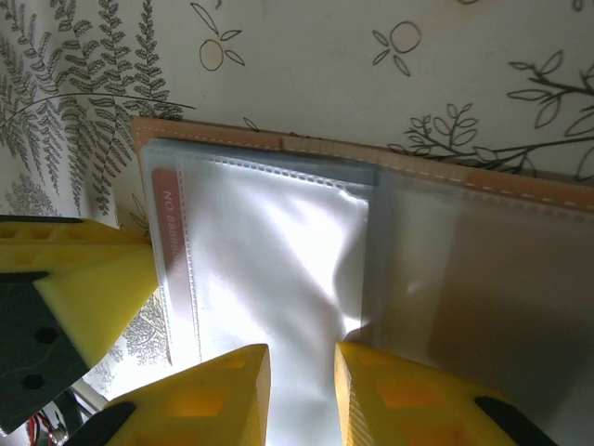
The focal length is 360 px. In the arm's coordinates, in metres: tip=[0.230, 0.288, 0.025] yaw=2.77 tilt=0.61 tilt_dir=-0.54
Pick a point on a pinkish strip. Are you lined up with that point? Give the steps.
Pinkish strip: pixel (172, 269)
Spot straight below the gripper: (323, 340)
Error right in the picture ~ -0.057 m
Error up in the picture ~ 0.008 m
Picture right, in the arm's axes = (cos(yaw), sin(yaw)) = (cos(2.77), sin(2.77)) = (-0.932, 0.363)
Picture up, in the arm's axes = (-sin(yaw), cos(yaw)) = (-0.363, -0.932)
Move = error right * picture right + error up * picture up = -0.057 * (-0.932, 0.363) + 0.008 * (-0.363, -0.932) = (0.050, -0.028) m
New position = tip + move = (0.230, 0.288) + (0.050, -0.028) = (0.280, 0.260) m
Length of the move = sqrt(0.050**2 + (-0.028)**2) = 0.057 m
Lined up (within 0.02 m)? 0.057 >= 0.02, so no
